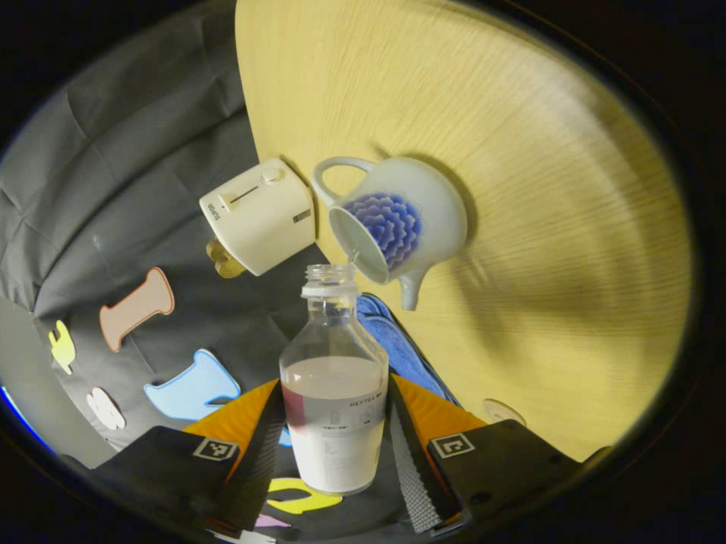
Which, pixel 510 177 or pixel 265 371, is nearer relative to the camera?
pixel 510 177

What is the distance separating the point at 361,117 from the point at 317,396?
0.203m

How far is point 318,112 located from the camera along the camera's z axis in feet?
0.593

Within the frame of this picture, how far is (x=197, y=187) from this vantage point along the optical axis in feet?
1.645

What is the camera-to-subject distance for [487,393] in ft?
0.847

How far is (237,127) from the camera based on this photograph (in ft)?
1.451

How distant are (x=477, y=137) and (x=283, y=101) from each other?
0.806 ft

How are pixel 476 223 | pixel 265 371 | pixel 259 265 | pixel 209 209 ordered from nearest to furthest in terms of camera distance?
pixel 476 223
pixel 209 209
pixel 259 265
pixel 265 371

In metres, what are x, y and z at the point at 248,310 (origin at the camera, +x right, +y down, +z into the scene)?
(-0.258, 0.101, 0.497)

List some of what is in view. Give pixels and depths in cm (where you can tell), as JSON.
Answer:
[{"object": "open teapot", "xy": [400, 223]}, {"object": "toaster", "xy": [258, 215], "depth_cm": 29.8}, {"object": "worktop", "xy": [524, 189], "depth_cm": 9.6}, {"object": "cloth", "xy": [400, 347]}, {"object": "tipped water bottle", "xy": [335, 393]}]

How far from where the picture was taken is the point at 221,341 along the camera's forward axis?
18.39 inches

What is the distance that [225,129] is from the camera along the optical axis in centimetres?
42.4

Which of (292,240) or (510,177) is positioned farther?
(292,240)

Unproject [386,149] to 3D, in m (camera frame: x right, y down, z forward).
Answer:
(0.021, -0.102, 0.158)

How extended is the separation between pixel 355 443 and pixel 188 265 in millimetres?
599

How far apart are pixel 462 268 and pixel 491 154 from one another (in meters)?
0.116

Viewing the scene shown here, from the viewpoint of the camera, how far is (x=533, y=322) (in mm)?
150

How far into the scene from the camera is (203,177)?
497 mm
